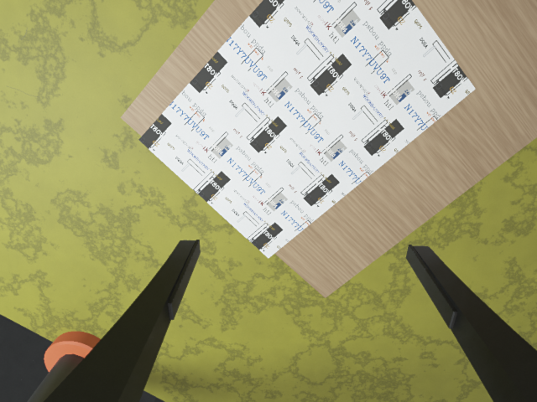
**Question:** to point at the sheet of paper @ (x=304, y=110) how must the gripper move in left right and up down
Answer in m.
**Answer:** 0.018 m right and 0.011 m up, roughly.

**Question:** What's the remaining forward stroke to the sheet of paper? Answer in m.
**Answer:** 0.263 m in the pointing direction.

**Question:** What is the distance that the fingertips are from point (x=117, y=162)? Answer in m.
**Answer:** It measures 0.332 m.

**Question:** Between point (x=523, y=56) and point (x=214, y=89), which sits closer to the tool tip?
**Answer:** Should be point (x=214, y=89).

